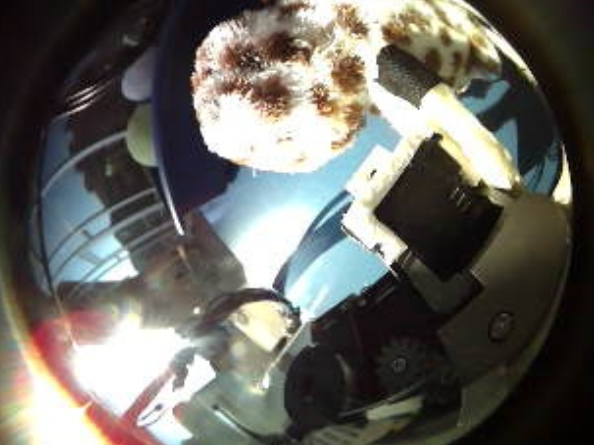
greater camera distance (pixel 236,179, pixel 328,216) - pixel 236,179
pixel 355,257 depth value - 0.149 metres
pixel 179,167 observed depth - 0.124 metres
